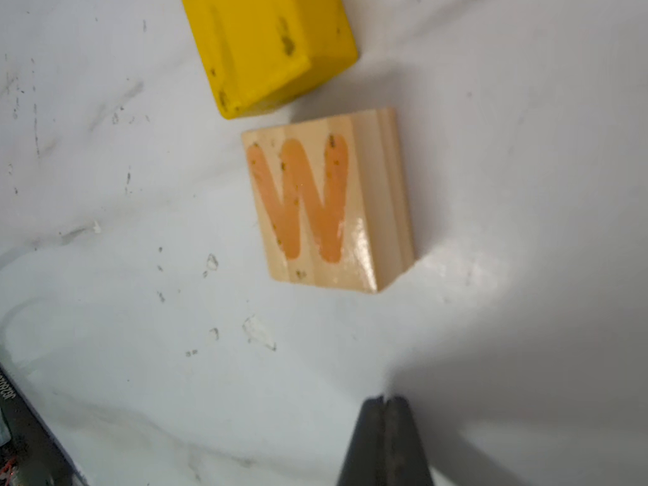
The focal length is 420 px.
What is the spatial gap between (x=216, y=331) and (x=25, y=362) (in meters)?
0.236

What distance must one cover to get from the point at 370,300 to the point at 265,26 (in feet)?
0.186

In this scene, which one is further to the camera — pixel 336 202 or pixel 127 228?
pixel 127 228

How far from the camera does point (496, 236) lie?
7.2cm

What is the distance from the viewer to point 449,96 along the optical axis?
0.069m

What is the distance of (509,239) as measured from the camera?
0.070 meters

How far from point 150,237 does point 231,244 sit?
4.5cm

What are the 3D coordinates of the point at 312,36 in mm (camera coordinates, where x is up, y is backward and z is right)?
(33, -69, -2)

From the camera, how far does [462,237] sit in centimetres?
7.6

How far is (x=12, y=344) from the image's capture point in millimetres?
325

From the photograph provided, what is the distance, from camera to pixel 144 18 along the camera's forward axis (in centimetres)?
12.1

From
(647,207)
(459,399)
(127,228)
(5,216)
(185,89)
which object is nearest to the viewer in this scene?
(647,207)

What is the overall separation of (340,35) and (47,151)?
16.9cm

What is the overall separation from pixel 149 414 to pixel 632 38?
208mm

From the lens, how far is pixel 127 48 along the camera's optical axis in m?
0.131

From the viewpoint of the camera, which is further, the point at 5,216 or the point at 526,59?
the point at 5,216

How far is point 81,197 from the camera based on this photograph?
0.184 meters

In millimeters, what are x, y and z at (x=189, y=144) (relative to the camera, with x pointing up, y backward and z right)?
(27, -124, -37)

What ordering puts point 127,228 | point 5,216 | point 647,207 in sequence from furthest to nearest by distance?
point 5,216
point 127,228
point 647,207

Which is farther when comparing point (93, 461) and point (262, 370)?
point (93, 461)

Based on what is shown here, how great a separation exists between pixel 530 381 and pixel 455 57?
0.183ft

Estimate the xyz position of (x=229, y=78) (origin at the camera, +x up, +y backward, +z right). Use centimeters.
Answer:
(3.0, -8.2, -1.8)

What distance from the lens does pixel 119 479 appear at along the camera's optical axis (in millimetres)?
250
